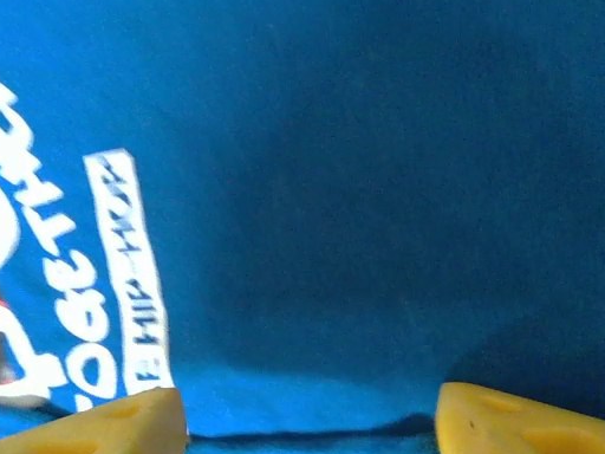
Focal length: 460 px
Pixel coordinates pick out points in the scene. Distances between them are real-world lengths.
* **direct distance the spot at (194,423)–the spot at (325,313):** 1.8 inches
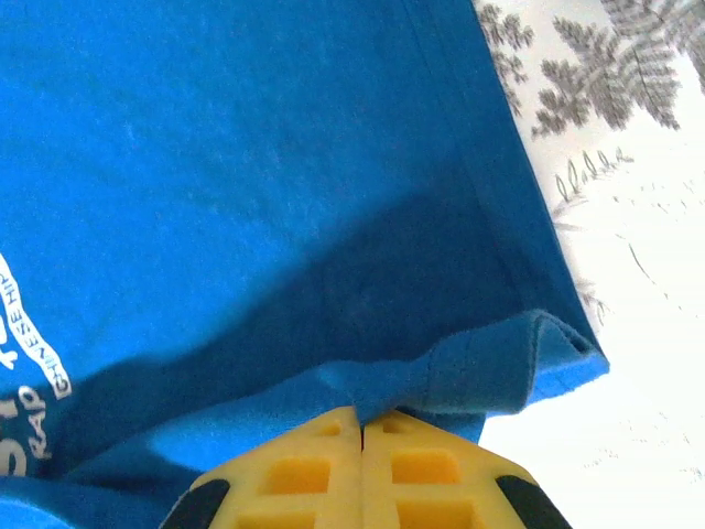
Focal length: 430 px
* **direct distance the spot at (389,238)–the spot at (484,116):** 2.0 inches
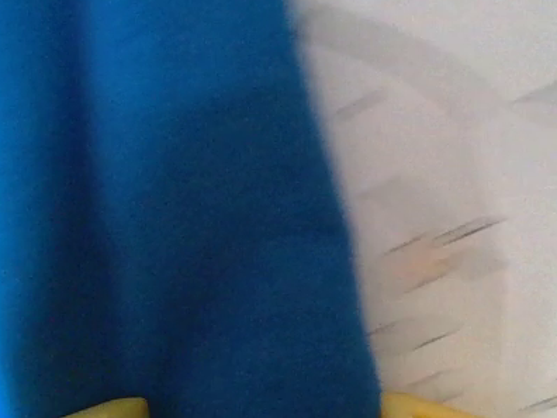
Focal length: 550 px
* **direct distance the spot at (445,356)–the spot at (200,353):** 1.6 inches
